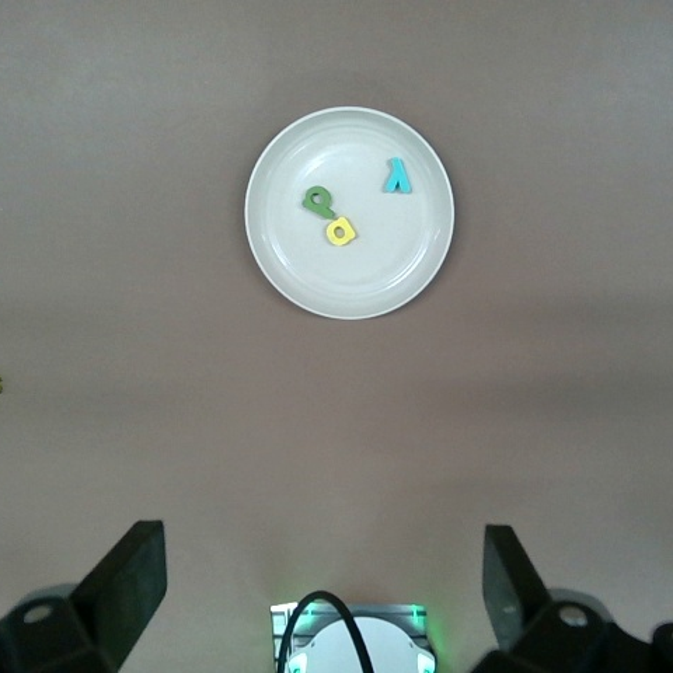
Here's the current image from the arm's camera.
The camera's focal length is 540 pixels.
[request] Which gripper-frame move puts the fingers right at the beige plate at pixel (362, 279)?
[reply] Right 1.2 cm; up 7.4 cm; forward 40.0 cm
